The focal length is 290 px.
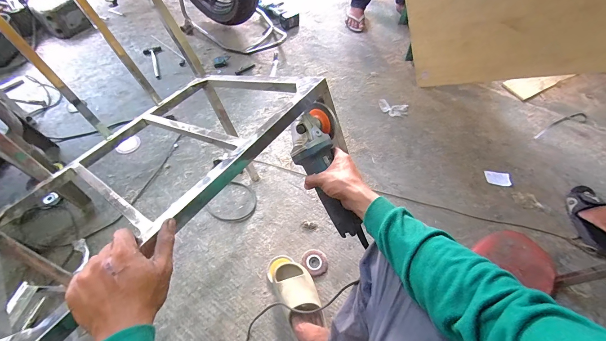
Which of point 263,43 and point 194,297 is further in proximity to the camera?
point 263,43

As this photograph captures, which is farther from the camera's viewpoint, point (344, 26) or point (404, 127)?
point (344, 26)

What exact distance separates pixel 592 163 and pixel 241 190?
1.53m

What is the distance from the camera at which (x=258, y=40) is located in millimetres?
1746

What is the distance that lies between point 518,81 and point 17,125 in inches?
82.51

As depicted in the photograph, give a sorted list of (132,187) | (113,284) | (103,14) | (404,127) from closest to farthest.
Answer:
(113,284), (132,187), (404,127), (103,14)

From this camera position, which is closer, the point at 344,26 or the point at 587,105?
the point at 587,105

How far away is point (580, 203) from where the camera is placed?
3.568ft

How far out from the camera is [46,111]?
1.40m

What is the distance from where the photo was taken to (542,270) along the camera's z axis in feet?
3.14

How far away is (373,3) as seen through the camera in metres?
2.01

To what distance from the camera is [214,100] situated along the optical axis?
36.93 inches

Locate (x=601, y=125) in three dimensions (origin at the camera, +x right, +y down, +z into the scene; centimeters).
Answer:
(144.8, -21.7, 139.1)

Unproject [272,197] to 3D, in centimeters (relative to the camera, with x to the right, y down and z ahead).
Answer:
(-12.2, 10.7, 113.1)

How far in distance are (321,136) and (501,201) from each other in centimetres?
96.3

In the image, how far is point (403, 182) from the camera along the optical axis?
118.0 centimetres

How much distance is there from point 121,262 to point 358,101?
1.31 m

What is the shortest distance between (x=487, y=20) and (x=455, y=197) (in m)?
0.74

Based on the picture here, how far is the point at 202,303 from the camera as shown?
92.3 cm

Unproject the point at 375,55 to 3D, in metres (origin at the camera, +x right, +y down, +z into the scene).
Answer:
(0.422, -0.671, 1.666)

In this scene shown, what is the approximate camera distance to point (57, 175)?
2.181 feet

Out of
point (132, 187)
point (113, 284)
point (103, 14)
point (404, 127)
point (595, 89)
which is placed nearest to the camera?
point (113, 284)

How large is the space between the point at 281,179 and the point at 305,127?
0.64 m
